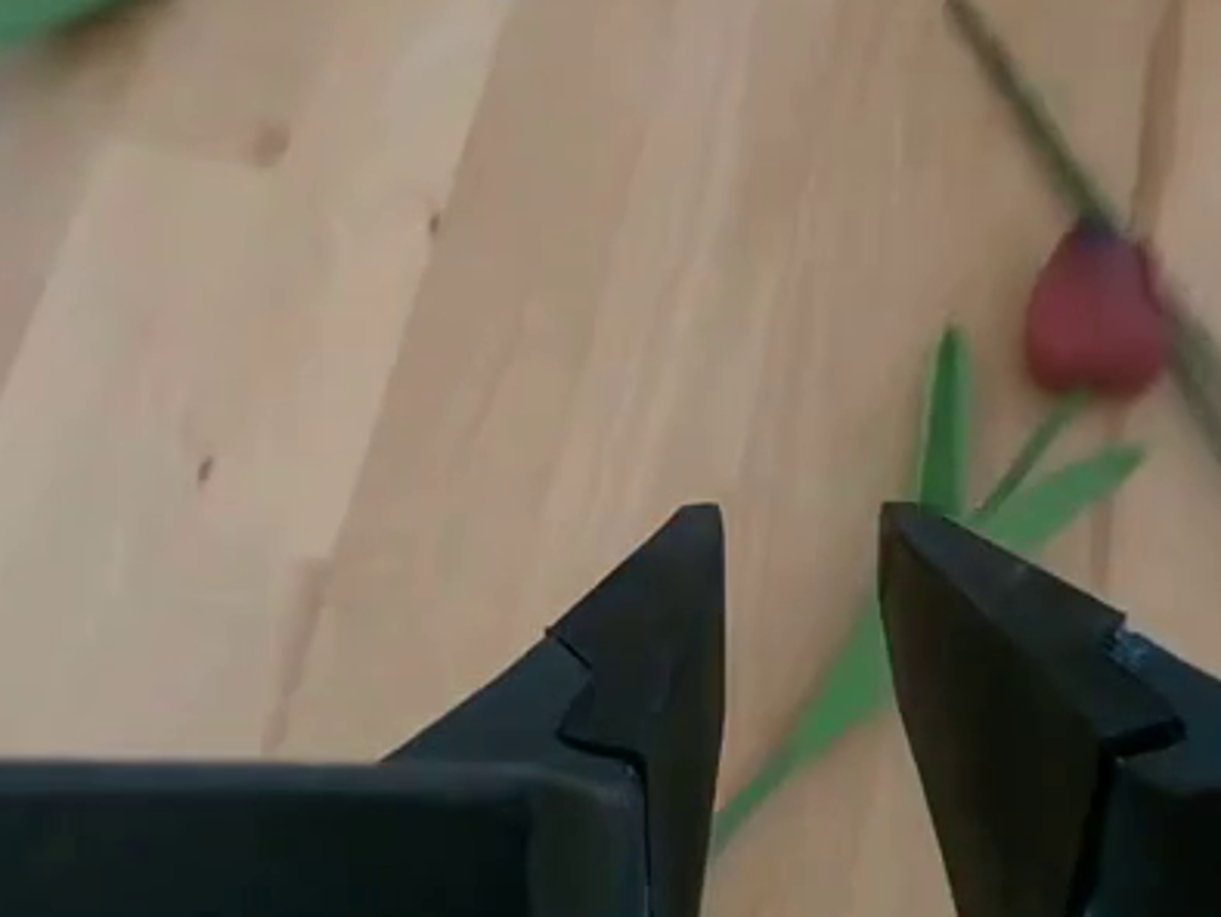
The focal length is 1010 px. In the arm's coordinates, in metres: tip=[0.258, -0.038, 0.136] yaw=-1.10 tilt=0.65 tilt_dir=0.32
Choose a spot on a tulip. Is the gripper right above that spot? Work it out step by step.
Tulip: at (1098, 320)
Spot straight below the gripper: (677, 637)
Error right in the picture ~ 0.101 m
Error up in the picture ~ 0.075 m
Picture right, in the arm's axes = (cos(yaw), sin(yaw)) = (cos(-1.10), sin(-1.10)) = (0.454, -0.891)
Picture up, in the arm's axes = (-sin(yaw), cos(yaw)) = (0.891, 0.454)
Move = error right * picture right + error up * picture up = 0.101 * (0.454, -0.891) + 0.075 * (0.891, 0.454) = (0.113, -0.056) m
Target = tip + move = (0.258, -0.038) + (0.113, -0.056) = (0.371, -0.094) m
Distance to move = sqrt(0.113**2 + (-0.056)**2) = 0.126 m
Lined up (within 0.02 m)? 0.126 >= 0.02, so no
